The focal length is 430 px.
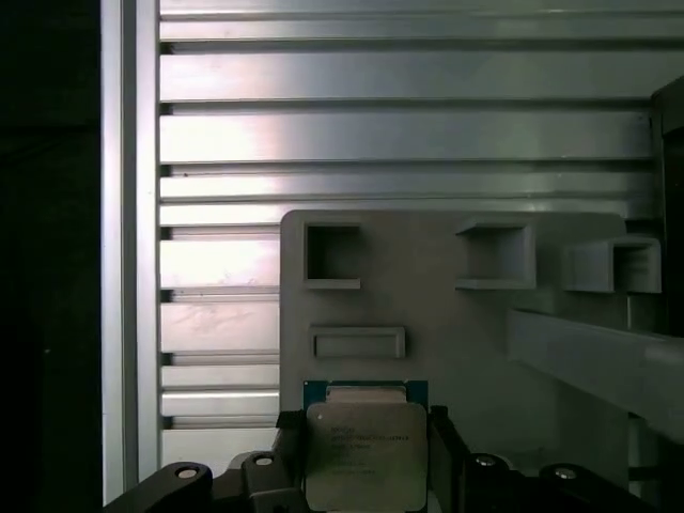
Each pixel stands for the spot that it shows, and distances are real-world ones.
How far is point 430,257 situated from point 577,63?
0.528ft

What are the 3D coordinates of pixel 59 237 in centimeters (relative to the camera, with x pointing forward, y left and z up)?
(110.9, 74.1, 6.1)

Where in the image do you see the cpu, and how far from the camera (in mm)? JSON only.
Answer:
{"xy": [362, 454], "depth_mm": 148}

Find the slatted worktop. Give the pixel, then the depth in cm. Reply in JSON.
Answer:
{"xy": [373, 128], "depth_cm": 27.1}

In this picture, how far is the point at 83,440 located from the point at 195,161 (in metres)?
1.152

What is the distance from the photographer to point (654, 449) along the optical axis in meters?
0.268

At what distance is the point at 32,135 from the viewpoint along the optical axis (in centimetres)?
110.4

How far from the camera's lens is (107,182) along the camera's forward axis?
26.9cm

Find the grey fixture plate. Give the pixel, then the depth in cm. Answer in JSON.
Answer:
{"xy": [460, 342], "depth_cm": 26.2}

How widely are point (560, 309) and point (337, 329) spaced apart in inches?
5.53

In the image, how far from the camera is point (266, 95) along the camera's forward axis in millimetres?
271

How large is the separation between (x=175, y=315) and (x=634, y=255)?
0.273 meters

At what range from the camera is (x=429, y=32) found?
273 mm

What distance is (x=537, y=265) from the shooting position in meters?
0.264

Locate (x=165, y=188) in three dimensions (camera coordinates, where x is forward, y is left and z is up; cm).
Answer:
(27.0, 11.2, 4.6)

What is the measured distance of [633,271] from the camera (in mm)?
237

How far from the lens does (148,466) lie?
265 mm
